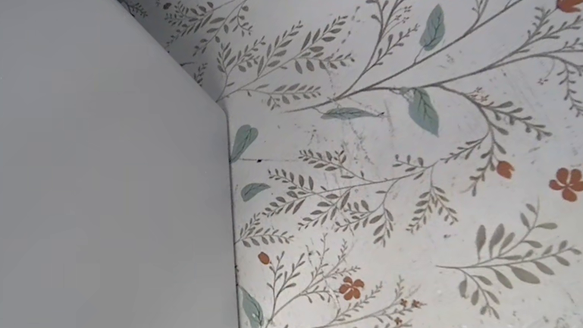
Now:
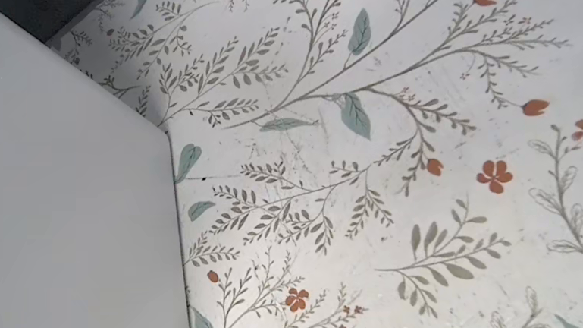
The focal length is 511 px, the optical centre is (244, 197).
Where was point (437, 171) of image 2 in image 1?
[507, 173]
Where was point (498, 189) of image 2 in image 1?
[571, 197]
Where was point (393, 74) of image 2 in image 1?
[466, 73]
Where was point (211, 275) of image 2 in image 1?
[262, 257]
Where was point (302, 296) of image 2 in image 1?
[357, 285]
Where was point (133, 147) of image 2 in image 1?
[197, 122]
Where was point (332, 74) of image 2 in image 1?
[401, 68]
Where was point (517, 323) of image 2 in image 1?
out of view
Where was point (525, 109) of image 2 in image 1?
out of view
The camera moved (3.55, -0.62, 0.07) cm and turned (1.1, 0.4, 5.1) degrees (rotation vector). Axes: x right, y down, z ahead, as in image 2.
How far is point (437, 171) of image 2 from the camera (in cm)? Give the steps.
Same point in image 1: (507, 173)
Lens distortion: small
Without the rotation = (507, 173) rotated by (-1.1, -0.4, -5.1) degrees = (499, 160)
Parallax in x = 499 - 437 = 62 px
Pixels from centre = 499 - 244 = 255 px
Depth = (focal length * move right - pixels from centre * move ahead) / parallax = (511 * 3.55 - 255 * 0.07) / 62 = (1814.05 - 17.85) / 62 = 1796.2 / 62 = 29.0 cm
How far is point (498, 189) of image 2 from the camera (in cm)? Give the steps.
Same point in image 1: (571, 197)
Lens distortion: small
Without the rotation = (571, 197) rotated by (-1.1, -0.4, -5.1) degrees = (565, 178)
Parallax in x = 565 - 498 = 67 px
Pixels from centre = 565 - 244 = 321 px
Depth = (focal length * move right - pixels from centre * move ahead) / parallax = (511 * 3.55 - 321 * 0.07) / 67 = (1814.05 - 22.47) / 67 = 1791.58 / 67 = 26.7 cm
